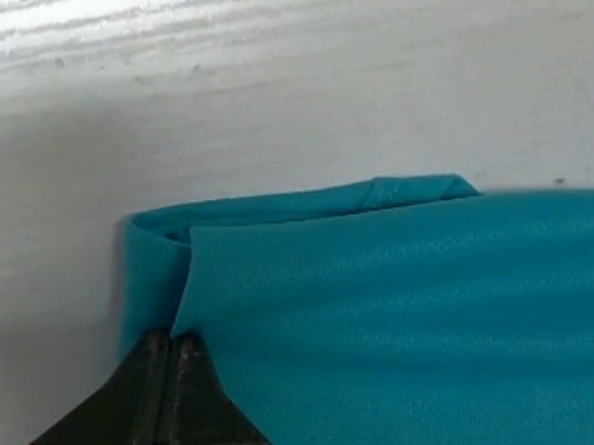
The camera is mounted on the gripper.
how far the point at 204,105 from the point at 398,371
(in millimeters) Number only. 79
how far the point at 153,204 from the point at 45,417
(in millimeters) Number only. 57
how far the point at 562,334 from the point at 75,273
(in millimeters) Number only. 123
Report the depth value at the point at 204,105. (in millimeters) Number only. 157
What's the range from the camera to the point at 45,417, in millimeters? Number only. 158
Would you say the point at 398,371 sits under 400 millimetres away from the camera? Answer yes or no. yes
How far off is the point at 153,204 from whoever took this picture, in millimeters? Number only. 157
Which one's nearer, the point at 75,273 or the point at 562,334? point at 75,273
